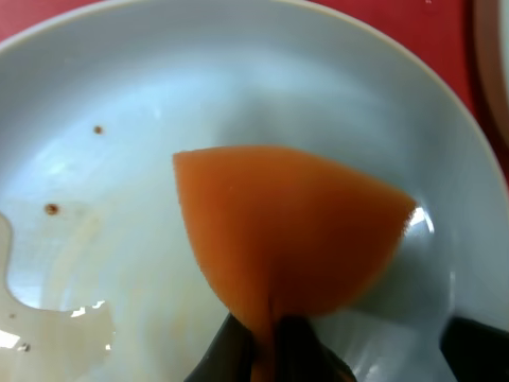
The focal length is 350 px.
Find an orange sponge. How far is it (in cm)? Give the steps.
Position in the image: (295, 221)
Opposite edges: (197, 260), (366, 176)
Span in pixels = sqrt((366 - 197)^2 + (260 - 176)^2) = 189 px
Real span: about 6.1 cm
Depth = focal length * real span / span in pixels = 350 * 6.1 / 189 = 11.3 cm
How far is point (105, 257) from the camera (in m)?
0.099
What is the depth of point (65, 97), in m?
0.088
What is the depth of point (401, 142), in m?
0.113
